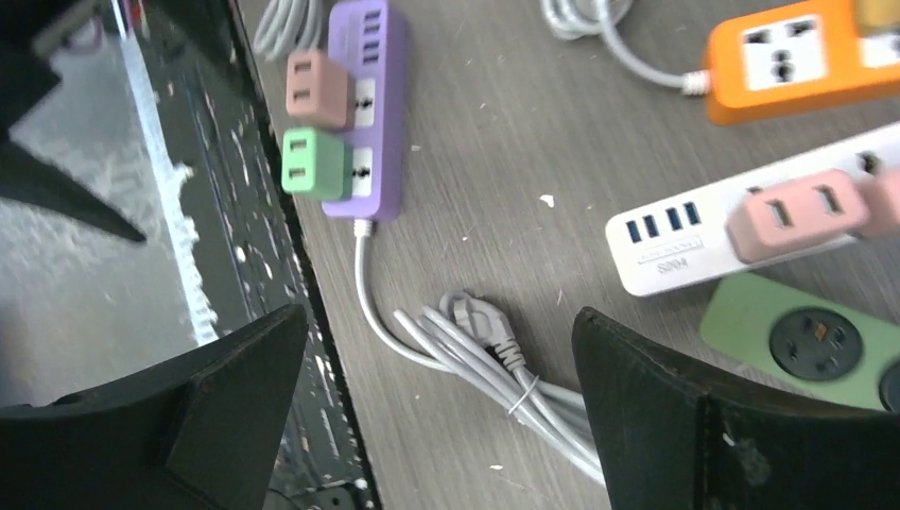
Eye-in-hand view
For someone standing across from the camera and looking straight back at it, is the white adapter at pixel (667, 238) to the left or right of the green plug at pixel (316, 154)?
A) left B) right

A

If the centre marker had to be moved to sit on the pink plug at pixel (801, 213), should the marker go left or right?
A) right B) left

A

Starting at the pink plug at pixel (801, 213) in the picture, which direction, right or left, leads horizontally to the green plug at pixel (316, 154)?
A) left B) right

A

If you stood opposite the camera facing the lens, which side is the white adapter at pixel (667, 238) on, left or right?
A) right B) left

B

